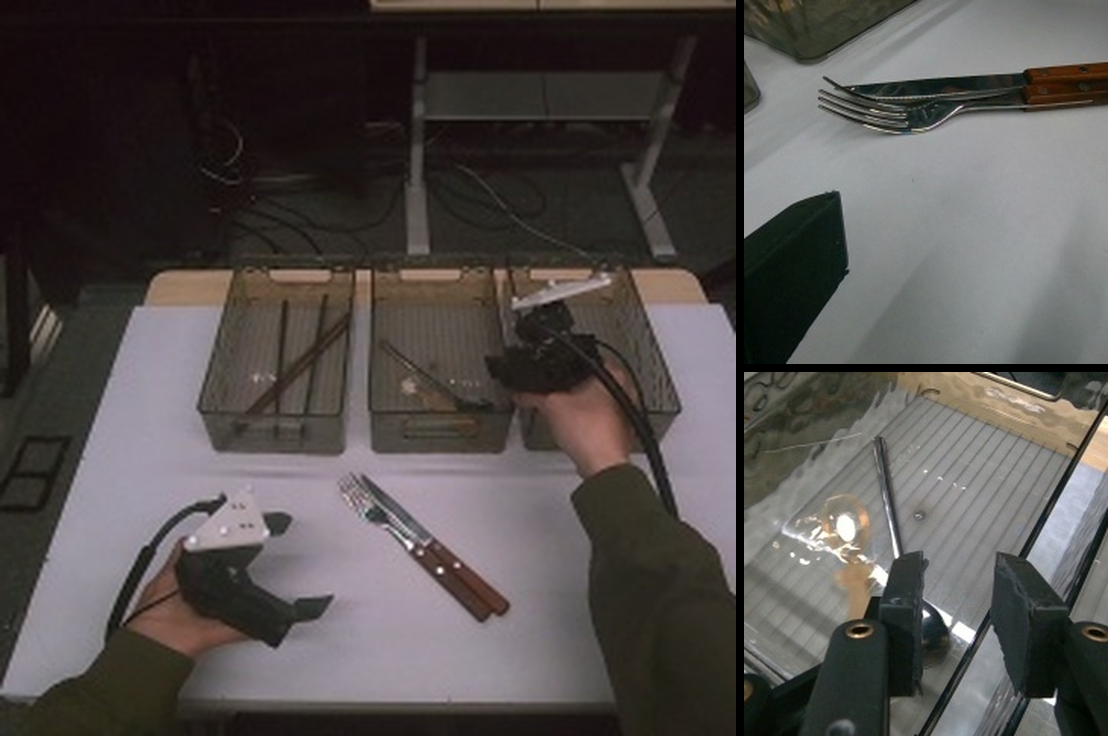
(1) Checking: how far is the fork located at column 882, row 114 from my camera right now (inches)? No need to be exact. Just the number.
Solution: 7
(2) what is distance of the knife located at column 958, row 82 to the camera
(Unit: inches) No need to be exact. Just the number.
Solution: 7
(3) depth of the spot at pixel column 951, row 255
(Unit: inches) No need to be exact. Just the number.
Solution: 5
